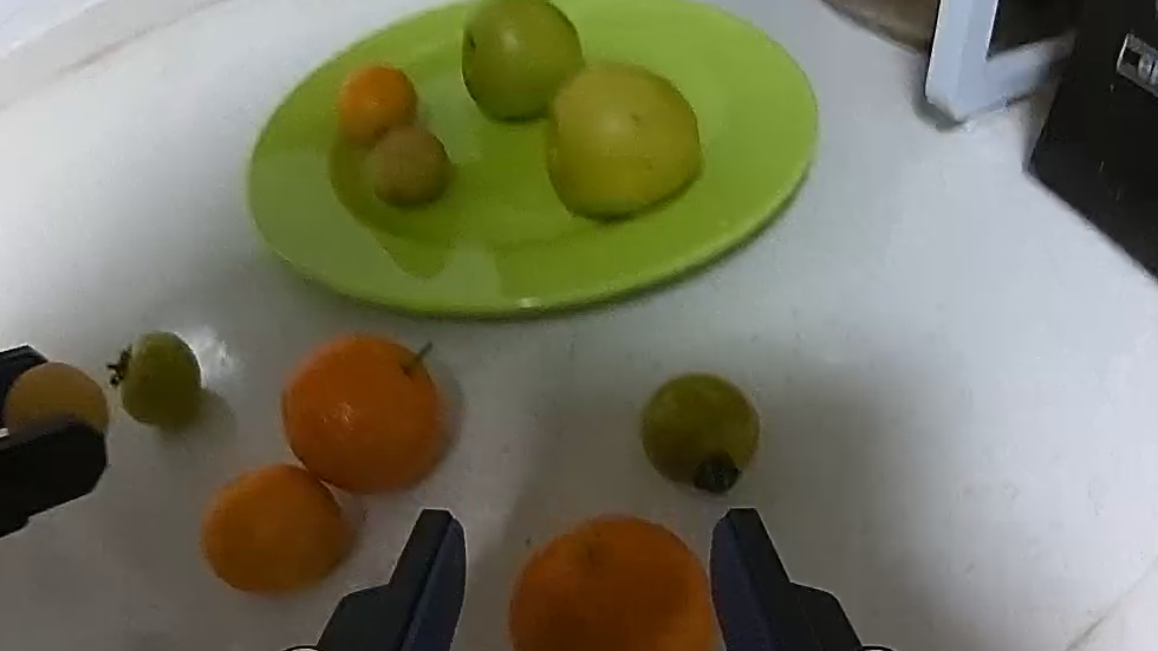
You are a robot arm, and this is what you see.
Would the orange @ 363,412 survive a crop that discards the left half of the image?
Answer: no
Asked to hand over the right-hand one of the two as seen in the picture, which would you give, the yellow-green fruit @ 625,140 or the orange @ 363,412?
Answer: the yellow-green fruit
